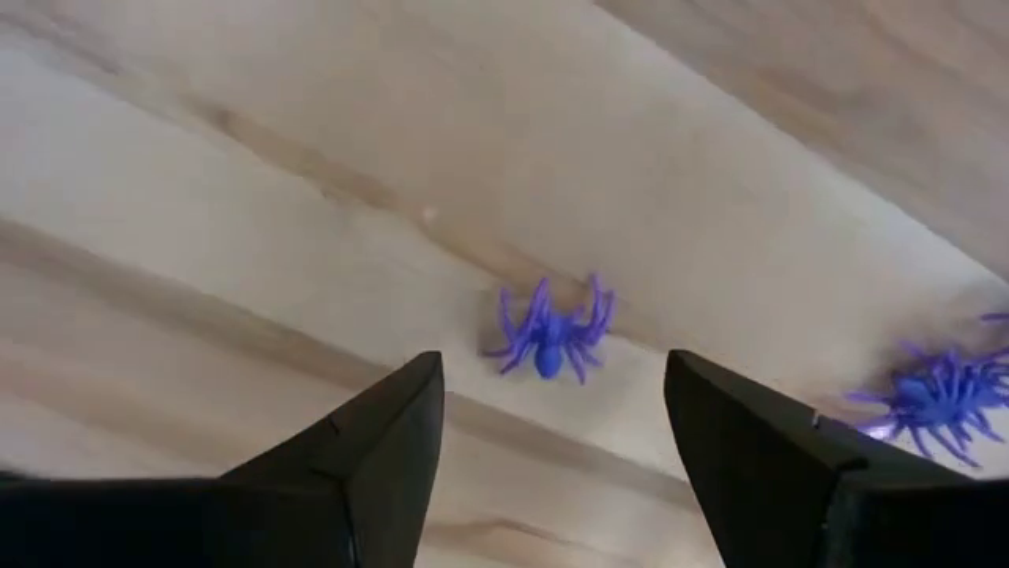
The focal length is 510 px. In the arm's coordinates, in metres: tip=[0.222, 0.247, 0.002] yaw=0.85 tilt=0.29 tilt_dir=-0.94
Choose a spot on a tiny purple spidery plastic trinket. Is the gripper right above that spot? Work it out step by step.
Tiny purple spidery plastic trinket: at (552, 332)
Going straight down, the gripper lands at: (563, 346)
Error right in the image ≈ -0.003 m
Error up in the image ≈ 0.004 m
Image right, in the arm's axes = (cos(yaw), sin(yaw)) = (cos(0.85), sin(0.85)) = (0.660, 0.751)
Image up, in the arm's axes = (-sin(yaw), cos(yaw)) = (-0.751, 0.660)
Move = error right × image right + error up × image up = -0.003 × (0.660, 0.751) + 0.004 × (-0.751, 0.660) = (-0.005, 0.000) m
New position = tip + move = (0.222, 0.247) + (-0.005, 0.000) = (0.217, 0.247) m
Distance to move = √((-0.005)² + 0.000²) = 0.005 m
Lined up (within 0.02 m)? 0.005 < 0.02, so yes
